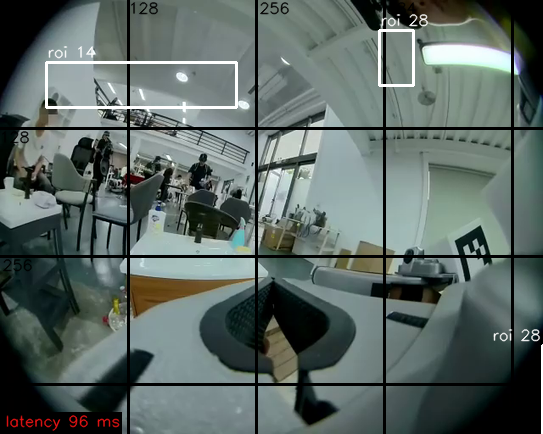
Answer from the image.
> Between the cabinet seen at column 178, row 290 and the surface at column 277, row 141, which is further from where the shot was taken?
the surface at column 277, row 141
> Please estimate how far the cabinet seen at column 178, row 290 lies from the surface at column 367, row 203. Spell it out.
two hundred sixty-one centimetres
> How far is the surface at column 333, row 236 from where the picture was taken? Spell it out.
two hundred fifteen centimetres
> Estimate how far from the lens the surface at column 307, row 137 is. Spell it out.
three hundred eighty centimetres
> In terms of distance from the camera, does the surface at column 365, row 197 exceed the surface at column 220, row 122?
no
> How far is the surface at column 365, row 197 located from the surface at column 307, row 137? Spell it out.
two hundred ninety-three centimetres
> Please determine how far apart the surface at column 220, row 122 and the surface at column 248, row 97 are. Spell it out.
two hundred three centimetres
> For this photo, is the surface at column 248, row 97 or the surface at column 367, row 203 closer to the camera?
the surface at column 367, row 203
